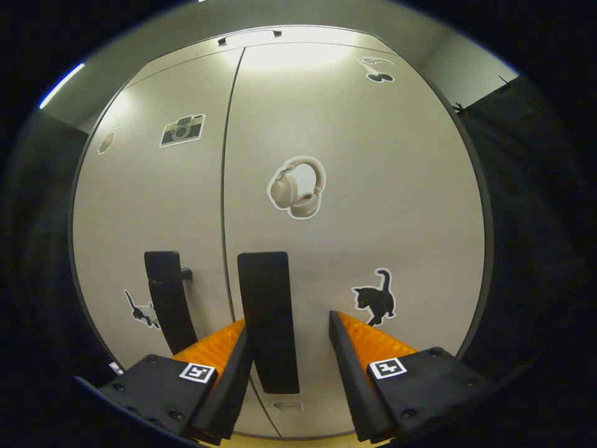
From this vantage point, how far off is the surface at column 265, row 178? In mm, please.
Around 152 mm
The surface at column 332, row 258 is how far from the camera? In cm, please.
Around 14.6 cm
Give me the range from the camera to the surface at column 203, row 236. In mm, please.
Around 147 mm
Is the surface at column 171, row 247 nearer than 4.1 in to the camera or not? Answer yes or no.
No
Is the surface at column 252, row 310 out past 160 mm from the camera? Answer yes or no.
No
